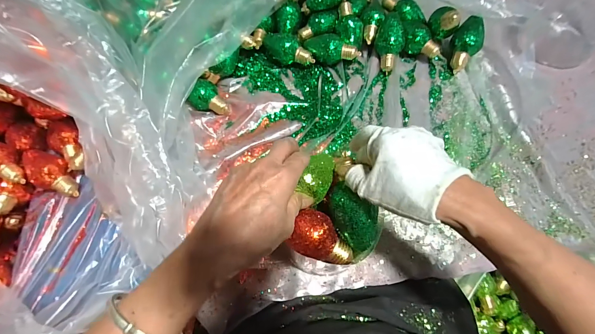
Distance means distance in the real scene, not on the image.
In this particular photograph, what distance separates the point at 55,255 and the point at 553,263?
1.923 feet

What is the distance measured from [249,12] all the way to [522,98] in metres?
0.497

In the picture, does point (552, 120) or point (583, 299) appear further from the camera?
point (552, 120)

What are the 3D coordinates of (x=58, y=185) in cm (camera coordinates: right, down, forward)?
(-36.9, 2.8, 44.3)

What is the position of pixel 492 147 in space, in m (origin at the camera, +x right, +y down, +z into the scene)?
(0.316, -0.031, 0.466)

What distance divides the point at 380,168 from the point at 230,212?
0.130 meters

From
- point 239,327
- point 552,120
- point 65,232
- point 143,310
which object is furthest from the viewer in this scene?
point 552,120

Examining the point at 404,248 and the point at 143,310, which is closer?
the point at 143,310

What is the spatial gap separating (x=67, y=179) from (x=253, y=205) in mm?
405

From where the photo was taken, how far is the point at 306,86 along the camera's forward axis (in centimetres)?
53.1

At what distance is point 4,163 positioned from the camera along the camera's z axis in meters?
0.430

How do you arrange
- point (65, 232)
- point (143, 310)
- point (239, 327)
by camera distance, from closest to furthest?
1. point (143, 310)
2. point (239, 327)
3. point (65, 232)

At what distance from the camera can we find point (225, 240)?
197 mm

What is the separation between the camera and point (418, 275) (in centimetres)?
39.8

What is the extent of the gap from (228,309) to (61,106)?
1.028 feet

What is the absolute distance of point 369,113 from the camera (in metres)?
0.504

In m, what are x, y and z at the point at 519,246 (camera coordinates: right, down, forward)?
(0.162, 0.058, 0.210)

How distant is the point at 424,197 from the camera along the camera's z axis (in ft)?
0.740

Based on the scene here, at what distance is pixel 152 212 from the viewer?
1.181ft

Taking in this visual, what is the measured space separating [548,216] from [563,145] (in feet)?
0.428

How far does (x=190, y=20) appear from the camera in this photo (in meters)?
0.453

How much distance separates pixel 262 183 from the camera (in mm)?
220
